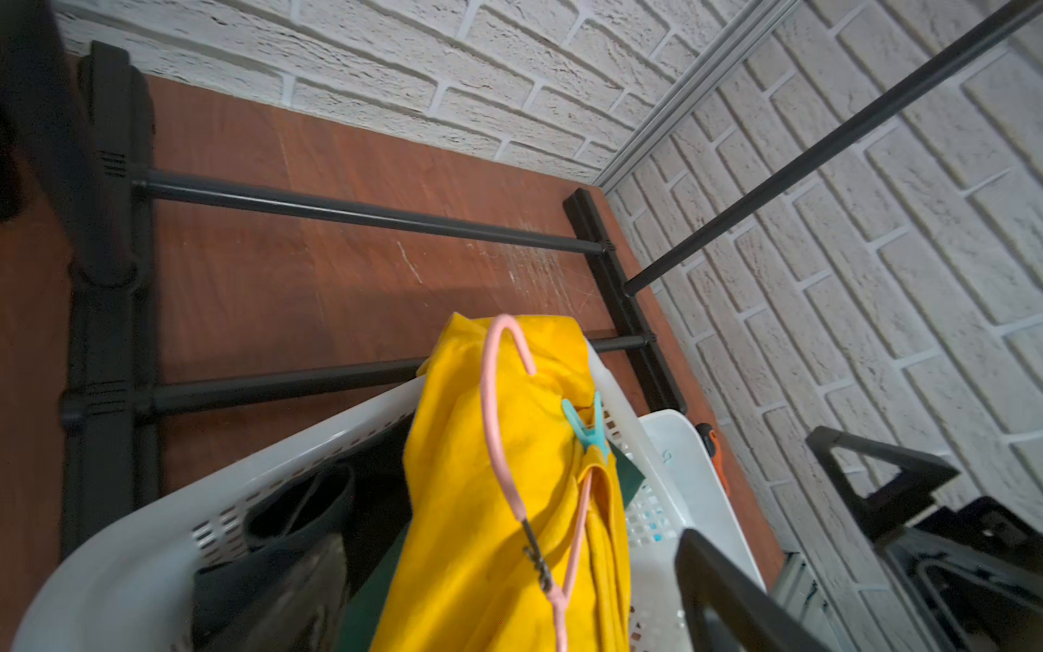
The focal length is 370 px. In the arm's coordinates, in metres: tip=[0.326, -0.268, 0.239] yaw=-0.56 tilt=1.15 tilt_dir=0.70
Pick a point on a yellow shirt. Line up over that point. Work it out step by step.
Yellow shirt: at (465, 599)
Where the gripper would land: (403, 562)
Offset right in the image ≈ 0.023 m
Offset up in the image ≈ -0.013 m
Image right, in the arm's axes = (cos(yaw), sin(yaw)) = (cos(-0.56), sin(-0.56)) = (0.847, -0.531)
Image up, in the arm's axes = (-sin(yaw), cos(yaw)) = (0.531, 0.847)
Move = offset right · image right + offset up · image up = 0.023 · (0.847, -0.531) + (-0.013) · (0.531, 0.847) = (0.013, -0.023) m
New position = tip + move = (0.326, -0.268) + (0.013, -0.023) = (0.339, -0.291) m
Length of the move = √(0.013² + (-0.023)²) = 0.026 m
Lined up before moving (within 0.02 m)? 0.026 ≥ 0.02, so no
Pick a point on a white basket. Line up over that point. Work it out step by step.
White basket: at (114, 601)
Where the gripper would land: (403, 562)
Offset right in the image ≈ -0.094 m
Offset up in the image ≈ -0.013 m
Image right, in the arm's axes = (cos(yaw), sin(yaw)) = (cos(-0.56), sin(-0.56)) = (0.847, -0.531)
Image up, in the arm's axes = (-sin(yaw), cos(yaw)) = (0.531, 0.847)
Move = offset right · image right + offset up · image up = -0.094 · (0.847, -0.531) + (-0.013) · (0.531, 0.847) = (-0.087, 0.039) m
New position = tip + move = (0.326, -0.268) + (-0.087, 0.039) = (0.239, -0.229) m
Length of the move = √((-0.087)² + 0.039²) = 0.095 m
Lined up before moving (within 0.02 m)? 0.095 ≥ 0.02, so no
